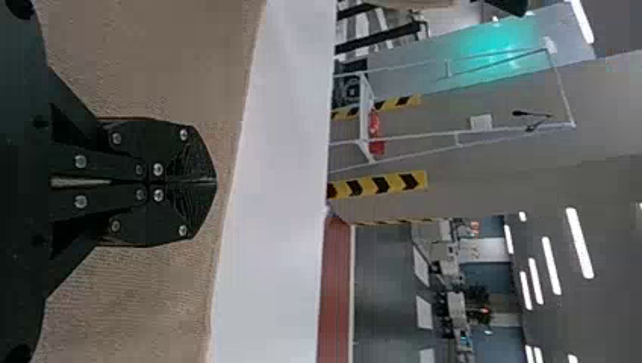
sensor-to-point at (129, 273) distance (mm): 217
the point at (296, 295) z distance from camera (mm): 392
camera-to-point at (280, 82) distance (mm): 422
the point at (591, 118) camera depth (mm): 1851
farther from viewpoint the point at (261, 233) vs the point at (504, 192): point at (504, 192)
